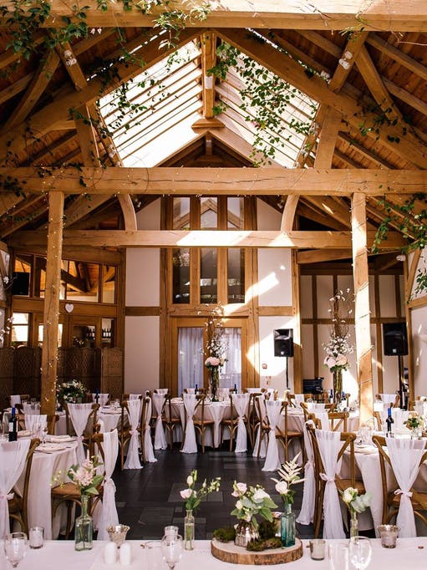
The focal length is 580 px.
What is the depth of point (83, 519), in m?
2.594
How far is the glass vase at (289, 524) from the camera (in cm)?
248.6
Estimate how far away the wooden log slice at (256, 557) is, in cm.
236.5
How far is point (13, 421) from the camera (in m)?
5.156
